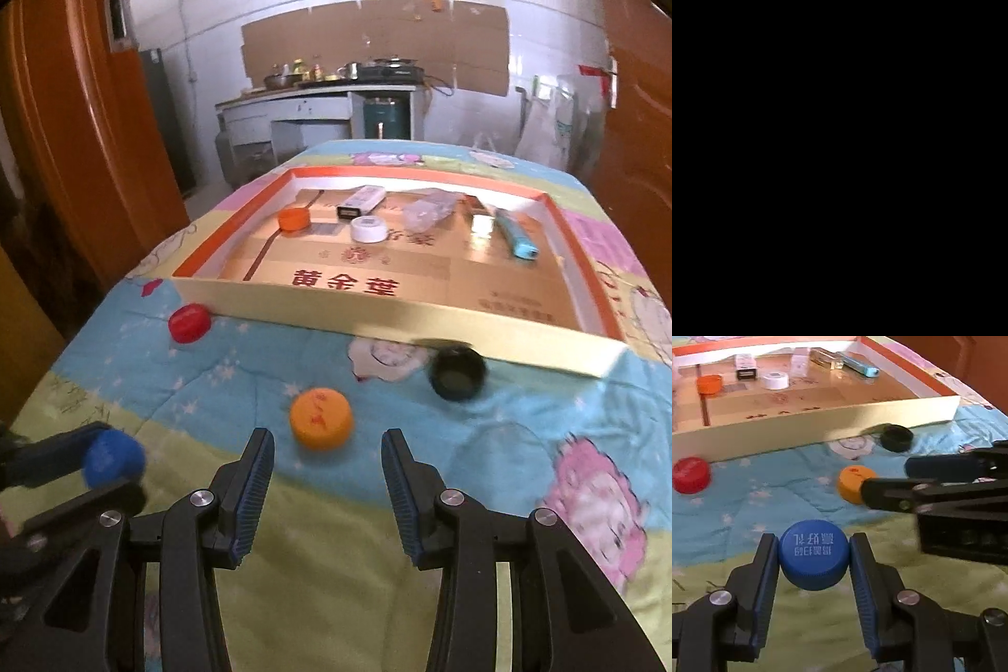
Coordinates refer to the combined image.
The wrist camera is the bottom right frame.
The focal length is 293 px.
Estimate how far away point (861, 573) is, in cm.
9.3
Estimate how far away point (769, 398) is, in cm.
29.5
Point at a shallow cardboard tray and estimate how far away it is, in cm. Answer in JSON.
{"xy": [809, 426], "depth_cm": 23.6}
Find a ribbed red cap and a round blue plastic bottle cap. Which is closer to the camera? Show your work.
Ribbed red cap: at (691, 475), depth ~ 19.2 cm
Round blue plastic bottle cap: at (814, 561), depth ~ 10.9 cm
Comparison: 10.9 < 19.2
Answer: round blue plastic bottle cap
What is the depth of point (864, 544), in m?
0.110
